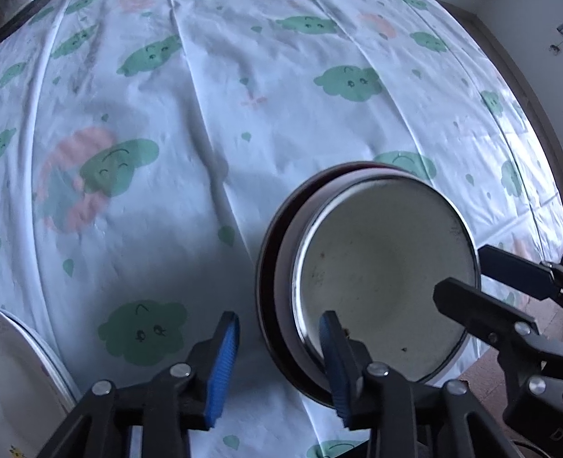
the spot at (99, 247) distance from viewpoint = 15.7 centimetres
distance between the spot at (314, 454) and the spot at (394, 354) = 10.6 centimetres
d(the spot at (433, 115), the spot at (107, 246)) = 30.6 centimetres
deeper of the spot at (314, 454) and the spot at (433, 115) = the spot at (433, 115)
greater camera distance (the spot at (394, 354), the spot at (104, 292)) = the spot at (104, 292)
the spot at (288, 221) z-depth = 11.9 centimetres
camera range to the spot at (107, 246) = 15.8 centimetres
